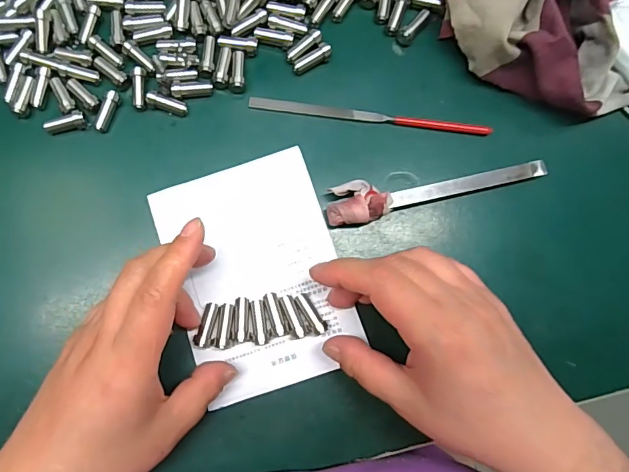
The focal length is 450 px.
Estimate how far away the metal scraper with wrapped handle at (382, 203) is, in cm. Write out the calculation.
Opposite edges: (329, 192), (546, 168)
Real size ≈ 13.8 cm
Size in the image = √((546 − 329)² + (192 − 168)²) = 218 px
Depth = focal length × real size / size in the image = 450 × 13.8 / 218 = 28.5 cm
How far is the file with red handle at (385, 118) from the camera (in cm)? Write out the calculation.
Opposite edges: (249, 102), (492, 132)
Real size ≈ 16.1 cm
Size in the image = √((492 − 249)² + (132 − 102)²) = 245 px
Depth = focal length × real size / size in the image = 450 × 16.1 / 245 = 29.6 cm
